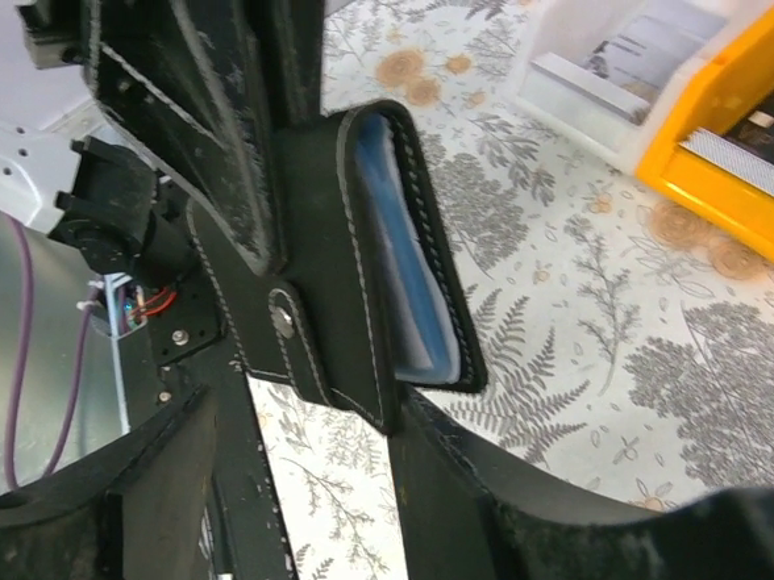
Operator: After a quarter turn to the right, which edge would the white bin at pixel 582,99 be closer to, the bottom or top?
Robot: bottom
Operator: Would you be wrong to say the yellow bin at pixel 720,99 is in neither the centre nor the left of the picture?
Robot: no
